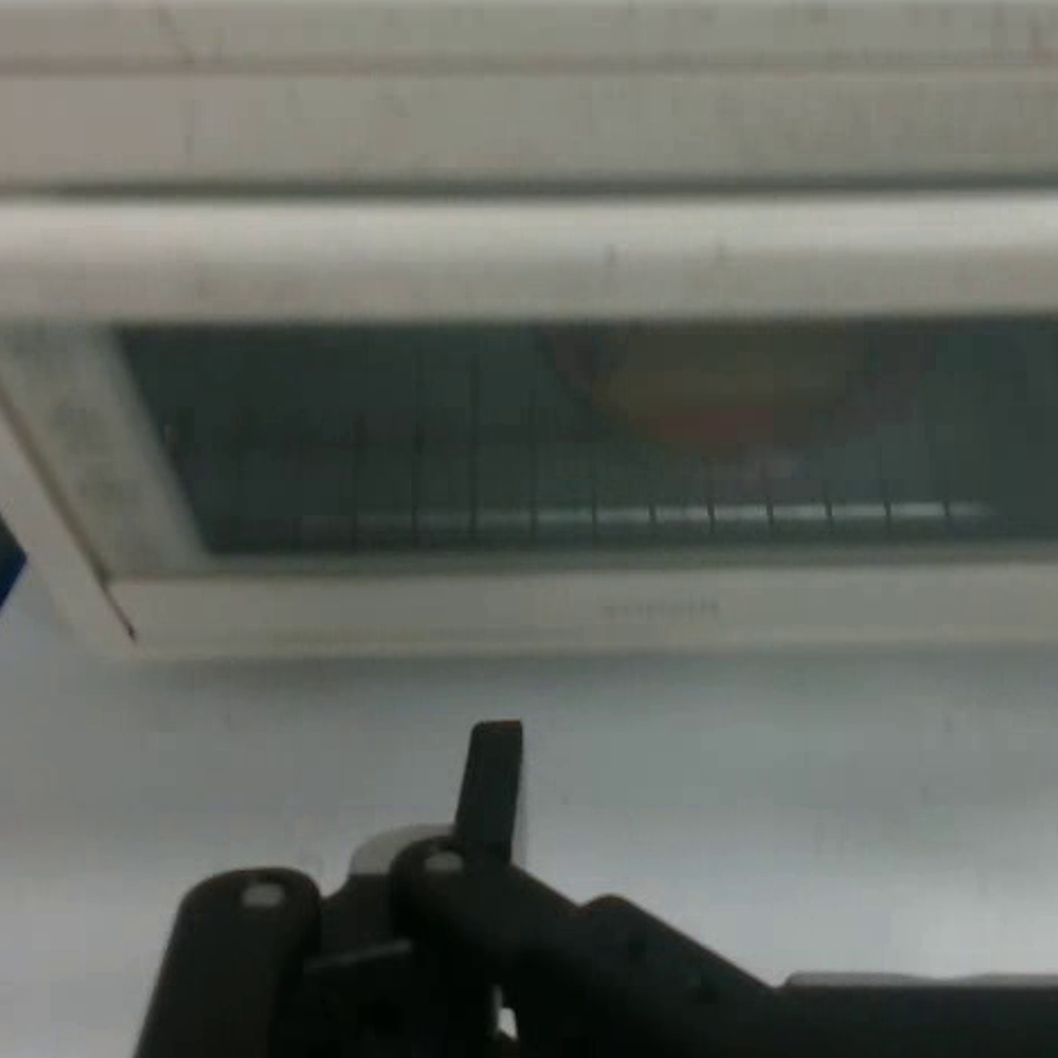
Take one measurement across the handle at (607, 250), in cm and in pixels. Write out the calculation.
Physical size ≈ 2.5 cm
Opposite edges: (607, 199), (609, 317)
Apparent size = sqrt((609 - 607)^2 + (317 - 199)^2) = 118 px
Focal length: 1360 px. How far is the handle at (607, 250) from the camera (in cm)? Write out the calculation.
Depth = focal length * physical size / apparent size = 1360 * 2.5 / 118 = 28.8 cm
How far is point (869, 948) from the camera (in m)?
0.493
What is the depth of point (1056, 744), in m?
0.535
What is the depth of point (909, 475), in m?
0.495
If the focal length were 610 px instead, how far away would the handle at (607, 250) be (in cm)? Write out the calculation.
Depth = focal length * physical size / apparent size = 610 * 2.5 / 118 = 12.9 cm
